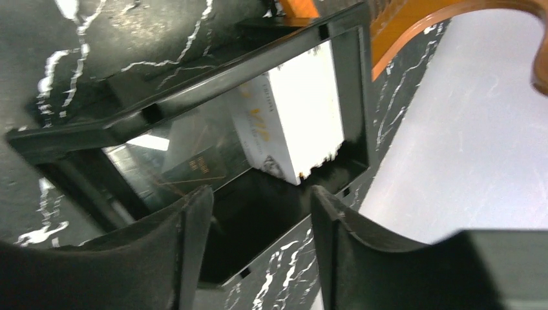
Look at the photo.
- gap fingertips the credit cards at x=293, y=116: 55 millimetres.
- the black tray at x=194, y=89 side relative to gripper (left/right): Left.
- forward TCP travel left to the black tray at x=194, y=89: 9 millimetres.
